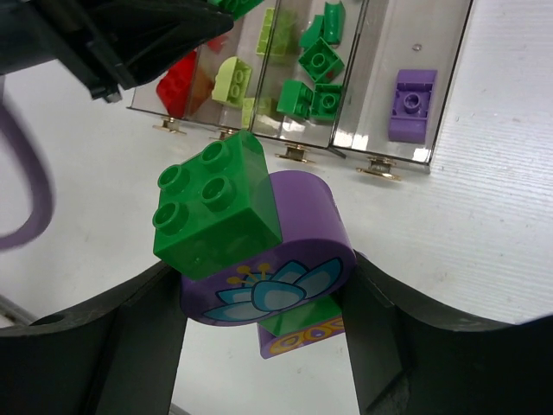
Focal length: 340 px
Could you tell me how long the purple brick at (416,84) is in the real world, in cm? 6.1 cm
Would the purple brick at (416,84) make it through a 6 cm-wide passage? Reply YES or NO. YES
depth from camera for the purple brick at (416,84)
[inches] 11.4 in
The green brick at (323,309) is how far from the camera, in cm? 13.9 cm
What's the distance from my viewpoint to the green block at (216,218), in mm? 91 mm
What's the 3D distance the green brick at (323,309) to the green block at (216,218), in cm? 7.1 cm
